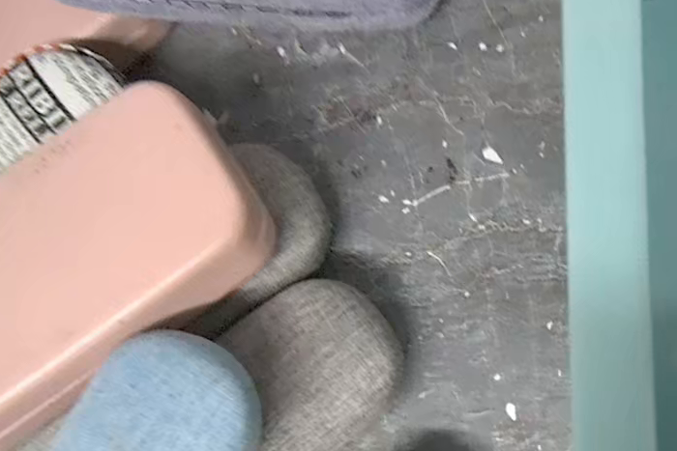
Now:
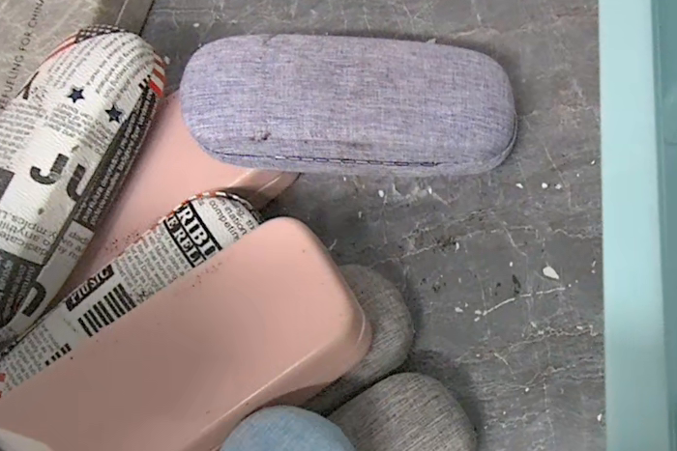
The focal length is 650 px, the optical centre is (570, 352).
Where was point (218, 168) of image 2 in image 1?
[58, 11]
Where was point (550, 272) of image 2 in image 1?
[492, 155]
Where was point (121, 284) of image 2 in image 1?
out of view
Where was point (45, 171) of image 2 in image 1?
out of view
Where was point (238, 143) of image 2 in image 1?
out of view
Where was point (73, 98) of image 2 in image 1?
out of view
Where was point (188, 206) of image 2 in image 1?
[23, 62]
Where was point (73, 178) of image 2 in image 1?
out of view
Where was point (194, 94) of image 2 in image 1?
out of view
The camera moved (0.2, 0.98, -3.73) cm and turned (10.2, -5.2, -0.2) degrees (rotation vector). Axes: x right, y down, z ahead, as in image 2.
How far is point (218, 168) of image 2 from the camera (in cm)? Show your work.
Same point in image 1: (58, 11)
Lens distortion: small, but non-square pixels can throw off triangulation
Depth: about 33.1 cm
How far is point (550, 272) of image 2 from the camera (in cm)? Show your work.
Same point in image 1: (492, 155)
Lens distortion: small, but non-square pixels can throw off triangulation
Depth: about 33.2 cm
